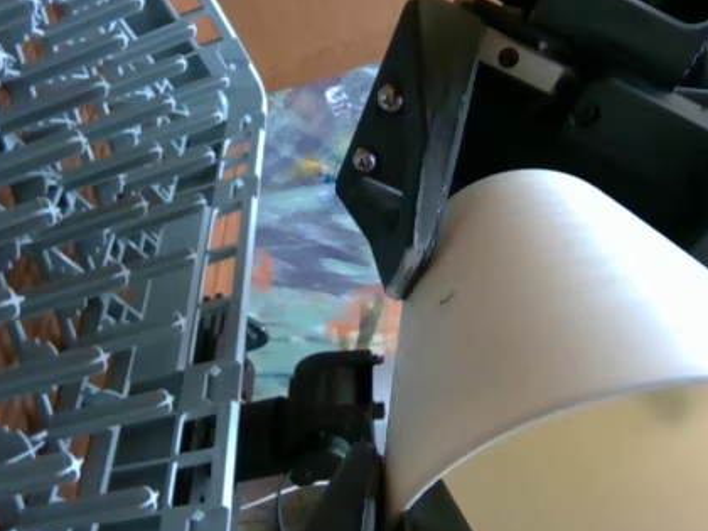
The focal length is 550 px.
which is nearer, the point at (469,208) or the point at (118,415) The point at (469,208).
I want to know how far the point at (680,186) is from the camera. 158 millimeters.
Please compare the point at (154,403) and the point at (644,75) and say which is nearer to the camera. The point at (644,75).
